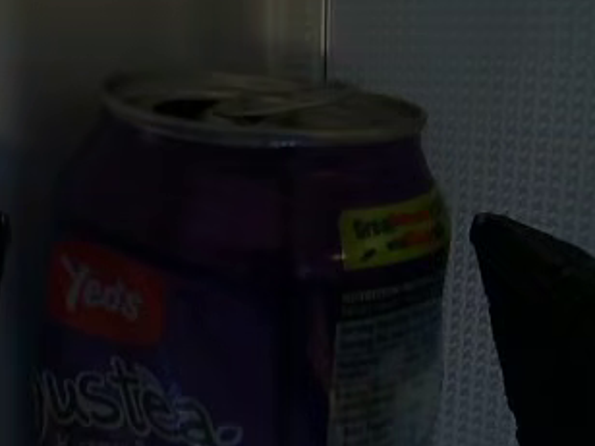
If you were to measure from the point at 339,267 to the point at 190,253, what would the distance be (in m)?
0.019

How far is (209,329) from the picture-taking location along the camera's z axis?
95 millimetres

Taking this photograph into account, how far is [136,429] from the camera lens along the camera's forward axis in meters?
0.098

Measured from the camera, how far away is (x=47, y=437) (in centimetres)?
10.4

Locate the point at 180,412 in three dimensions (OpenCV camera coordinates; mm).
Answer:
(-14, 23, 95)

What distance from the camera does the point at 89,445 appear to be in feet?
0.332

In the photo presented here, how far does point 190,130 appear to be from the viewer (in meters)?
0.096

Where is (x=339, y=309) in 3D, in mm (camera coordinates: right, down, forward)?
(5, 11, 100)

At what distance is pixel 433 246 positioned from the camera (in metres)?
0.106

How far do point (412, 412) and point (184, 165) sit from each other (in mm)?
44

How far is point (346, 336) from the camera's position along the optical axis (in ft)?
0.336

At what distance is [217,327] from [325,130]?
2.8 cm

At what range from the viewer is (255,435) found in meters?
0.096

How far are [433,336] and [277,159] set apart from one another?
33 mm

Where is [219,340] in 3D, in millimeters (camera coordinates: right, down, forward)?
(-10, 14, 95)

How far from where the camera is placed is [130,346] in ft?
0.315

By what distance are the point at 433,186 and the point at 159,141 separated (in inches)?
1.59
